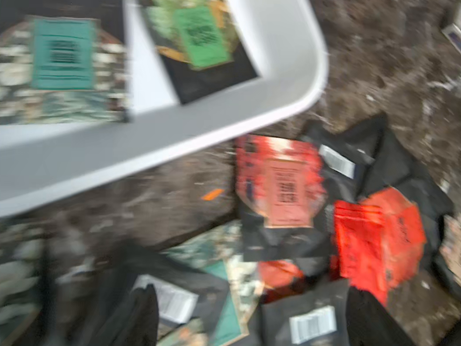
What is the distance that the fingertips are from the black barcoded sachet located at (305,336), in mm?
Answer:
147 millimetres
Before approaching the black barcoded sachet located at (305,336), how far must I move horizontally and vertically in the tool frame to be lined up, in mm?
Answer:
33 millimetres to the right, 128 millimetres down
